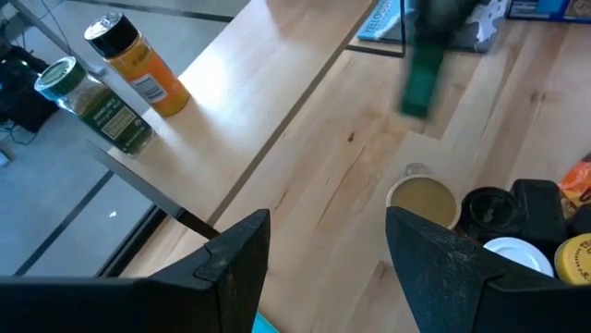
Prompt: Would shifting the gripper slightly leftward, as seen by the camera, bring it nearer to the green-lidded jar?
Response: yes

Prompt: Scanning the photo bottom row first and moving up, which gets encountered later, the green-lidded jar or the black lid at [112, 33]?
Response: the black lid

Prompt: Which direction, left or right, in the camera's frame, would you tell someone to slide the black lid so it sits level with the gripper side to side?
Response: right

